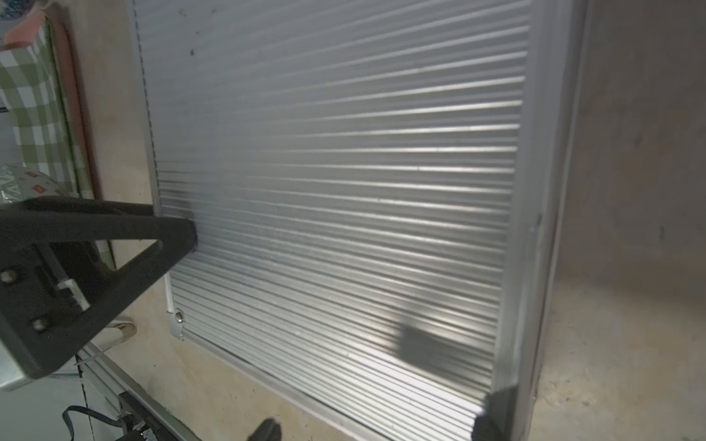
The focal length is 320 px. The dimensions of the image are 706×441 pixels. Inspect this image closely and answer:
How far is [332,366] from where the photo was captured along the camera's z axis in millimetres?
128

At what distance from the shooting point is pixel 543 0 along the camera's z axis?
7.4 centimetres

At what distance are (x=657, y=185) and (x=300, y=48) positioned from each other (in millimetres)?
132

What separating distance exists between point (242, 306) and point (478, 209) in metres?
0.119

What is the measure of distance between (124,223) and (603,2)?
20.2cm

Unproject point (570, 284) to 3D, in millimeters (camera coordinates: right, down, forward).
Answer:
(90, 24, 122)

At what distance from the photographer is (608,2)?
0.104 meters

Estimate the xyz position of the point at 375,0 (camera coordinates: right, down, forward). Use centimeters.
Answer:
(0.7, -6.1, 9.8)

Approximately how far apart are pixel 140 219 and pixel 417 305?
12.8cm

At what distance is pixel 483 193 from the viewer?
88 mm

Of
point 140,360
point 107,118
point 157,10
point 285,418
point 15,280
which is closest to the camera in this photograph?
point 15,280

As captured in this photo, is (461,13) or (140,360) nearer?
(461,13)

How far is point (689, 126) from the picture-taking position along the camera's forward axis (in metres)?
0.095

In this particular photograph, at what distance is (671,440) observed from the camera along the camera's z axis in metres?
0.107

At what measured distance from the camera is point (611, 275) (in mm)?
113

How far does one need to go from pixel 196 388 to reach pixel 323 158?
13.65 inches

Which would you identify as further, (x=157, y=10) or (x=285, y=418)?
(x=285, y=418)

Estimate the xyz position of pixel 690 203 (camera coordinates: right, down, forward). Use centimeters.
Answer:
(11.3, -0.5, 9.7)

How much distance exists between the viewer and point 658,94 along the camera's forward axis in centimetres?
9.9

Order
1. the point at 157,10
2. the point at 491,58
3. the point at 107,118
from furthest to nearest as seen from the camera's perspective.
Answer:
the point at 107,118 > the point at 157,10 > the point at 491,58

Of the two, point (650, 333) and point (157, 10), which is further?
point (157, 10)

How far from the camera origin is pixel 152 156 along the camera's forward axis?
18.3 centimetres

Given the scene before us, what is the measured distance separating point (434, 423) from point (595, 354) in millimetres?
74
